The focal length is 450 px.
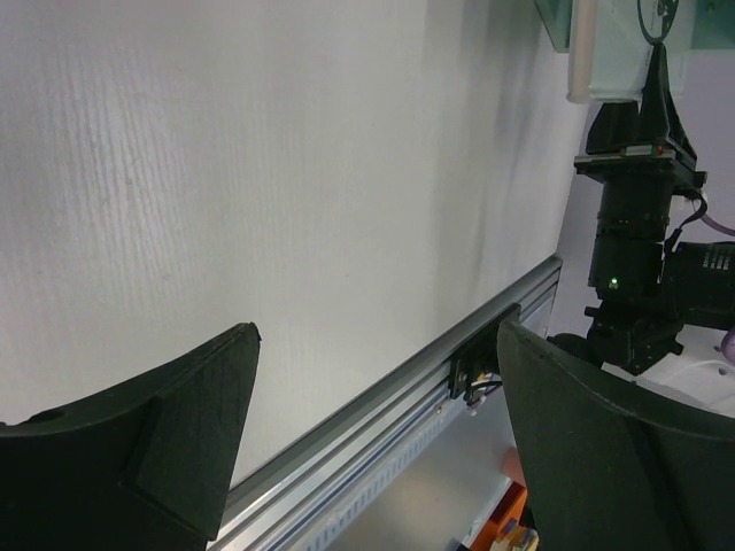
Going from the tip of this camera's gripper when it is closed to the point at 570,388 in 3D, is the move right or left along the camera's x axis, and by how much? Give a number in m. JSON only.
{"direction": "right", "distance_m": 0.039}

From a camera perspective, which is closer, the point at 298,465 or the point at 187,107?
the point at 187,107

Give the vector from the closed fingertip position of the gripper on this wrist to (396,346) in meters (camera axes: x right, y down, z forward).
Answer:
(0.022, 0.049, 0.288)

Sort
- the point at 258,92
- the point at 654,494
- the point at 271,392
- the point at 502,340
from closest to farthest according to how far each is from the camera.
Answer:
the point at 654,494 → the point at 502,340 → the point at 258,92 → the point at 271,392

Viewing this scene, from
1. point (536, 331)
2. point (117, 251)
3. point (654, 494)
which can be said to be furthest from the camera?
point (536, 331)

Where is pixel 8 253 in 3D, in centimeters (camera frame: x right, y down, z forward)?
(-13.9, -0.9, 16.9)

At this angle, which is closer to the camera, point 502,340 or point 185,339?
point 502,340

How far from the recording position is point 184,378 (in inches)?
3.72

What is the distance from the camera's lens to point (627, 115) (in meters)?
0.380

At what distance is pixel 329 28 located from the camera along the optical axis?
0.255m

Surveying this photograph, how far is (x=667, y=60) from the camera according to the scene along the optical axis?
1.295 feet

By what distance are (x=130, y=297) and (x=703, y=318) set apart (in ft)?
1.421

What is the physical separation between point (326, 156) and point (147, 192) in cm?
11.6

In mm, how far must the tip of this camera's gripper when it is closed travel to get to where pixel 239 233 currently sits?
134

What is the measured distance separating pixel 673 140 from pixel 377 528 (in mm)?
511

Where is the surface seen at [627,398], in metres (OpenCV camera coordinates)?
(0.047, 0.023, 0.082)

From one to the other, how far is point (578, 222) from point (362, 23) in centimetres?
64.9

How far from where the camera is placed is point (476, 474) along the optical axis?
832mm

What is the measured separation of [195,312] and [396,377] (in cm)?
26.2

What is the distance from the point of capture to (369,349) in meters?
0.398

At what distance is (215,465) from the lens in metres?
0.110

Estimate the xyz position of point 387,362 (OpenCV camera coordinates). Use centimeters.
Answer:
(1.4, 8.3, 43.3)

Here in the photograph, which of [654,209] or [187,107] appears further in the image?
[654,209]

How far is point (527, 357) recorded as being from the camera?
0.380ft

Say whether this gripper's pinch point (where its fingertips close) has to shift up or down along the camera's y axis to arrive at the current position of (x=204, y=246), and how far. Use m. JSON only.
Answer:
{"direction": "up", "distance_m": 0.035}

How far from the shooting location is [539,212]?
2.161ft

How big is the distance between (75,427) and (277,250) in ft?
0.709
